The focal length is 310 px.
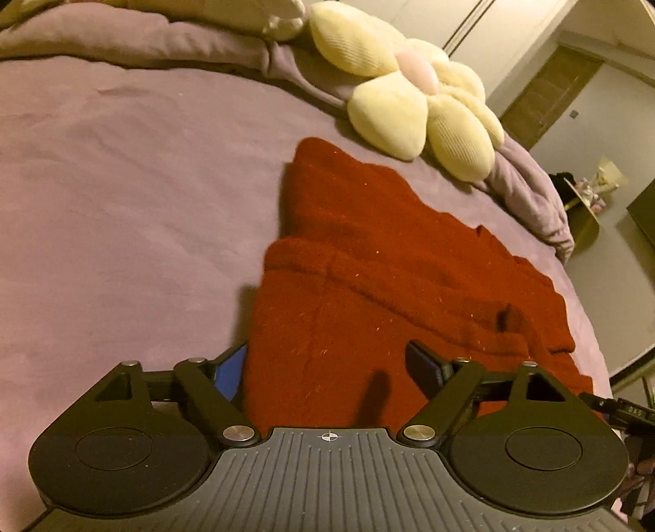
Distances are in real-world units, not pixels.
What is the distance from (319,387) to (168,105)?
33.4 centimetres

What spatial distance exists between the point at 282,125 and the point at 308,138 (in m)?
0.111

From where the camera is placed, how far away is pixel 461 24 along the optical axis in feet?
4.369

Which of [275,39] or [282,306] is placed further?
[275,39]

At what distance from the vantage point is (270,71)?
1.394ft

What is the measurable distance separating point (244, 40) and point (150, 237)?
1.325 feet

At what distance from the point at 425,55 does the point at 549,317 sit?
64.8cm

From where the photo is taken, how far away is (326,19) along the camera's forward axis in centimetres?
38.4

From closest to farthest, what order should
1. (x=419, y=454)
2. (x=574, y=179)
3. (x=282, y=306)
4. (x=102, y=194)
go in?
(x=419, y=454) < (x=282, y=306) < (x=102, y=194) < (x=574, y=179)

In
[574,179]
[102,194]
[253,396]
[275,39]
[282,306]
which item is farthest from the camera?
[574,179]

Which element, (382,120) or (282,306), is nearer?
(282,306)

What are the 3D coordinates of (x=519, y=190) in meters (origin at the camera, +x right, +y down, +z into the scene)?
(0.456, -0.187, 0.610)

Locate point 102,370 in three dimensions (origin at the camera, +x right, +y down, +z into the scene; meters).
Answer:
(-0.114, 0.051, 0.118)

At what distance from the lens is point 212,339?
0.163 m

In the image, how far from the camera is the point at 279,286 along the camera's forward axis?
16.3 cm

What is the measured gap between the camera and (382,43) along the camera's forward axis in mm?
454

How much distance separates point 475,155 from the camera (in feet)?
1.672

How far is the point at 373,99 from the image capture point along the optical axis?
43.5 cm

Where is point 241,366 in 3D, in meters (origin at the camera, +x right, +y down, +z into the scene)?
(-0.038, 0.043, 0.126)

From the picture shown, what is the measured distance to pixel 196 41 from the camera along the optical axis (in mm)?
339

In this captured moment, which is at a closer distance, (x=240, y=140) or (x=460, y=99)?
(x=240, y=140)

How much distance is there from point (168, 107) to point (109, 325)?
0.877 feet

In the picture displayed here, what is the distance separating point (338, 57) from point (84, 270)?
0.474 m
